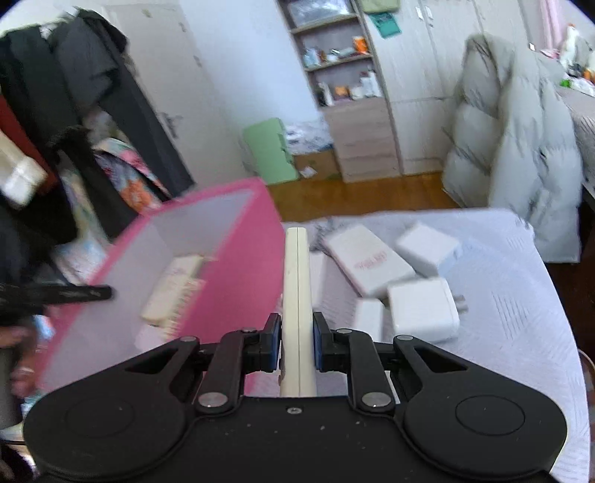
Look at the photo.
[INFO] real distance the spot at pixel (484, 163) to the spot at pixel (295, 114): 1.77 meters
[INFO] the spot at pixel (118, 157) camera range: 0.92 meters
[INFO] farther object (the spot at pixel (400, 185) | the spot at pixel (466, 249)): the spot at pixel (400, 185)
